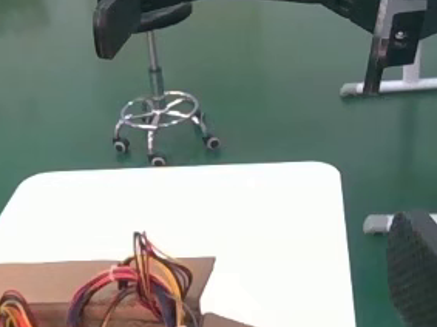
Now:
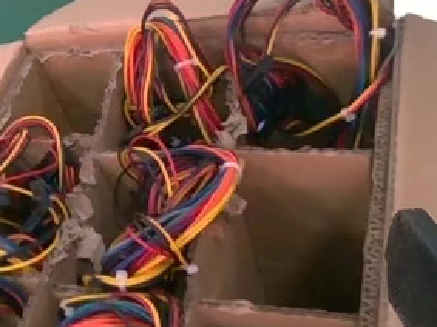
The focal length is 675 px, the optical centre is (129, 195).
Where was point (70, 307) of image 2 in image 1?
out of view
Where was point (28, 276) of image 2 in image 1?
out of view
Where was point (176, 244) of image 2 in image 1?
out of view
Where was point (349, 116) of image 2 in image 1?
out of view
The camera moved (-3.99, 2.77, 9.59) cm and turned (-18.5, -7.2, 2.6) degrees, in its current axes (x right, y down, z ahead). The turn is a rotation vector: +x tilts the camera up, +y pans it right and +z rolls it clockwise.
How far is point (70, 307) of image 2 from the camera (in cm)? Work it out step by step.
In image 1: out of view, so can't triangulate
Depth ≈ 34.6 cm
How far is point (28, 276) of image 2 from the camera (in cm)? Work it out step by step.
In image 1: out of view, so can't triangulate
Depth ≈ 36.1 cm
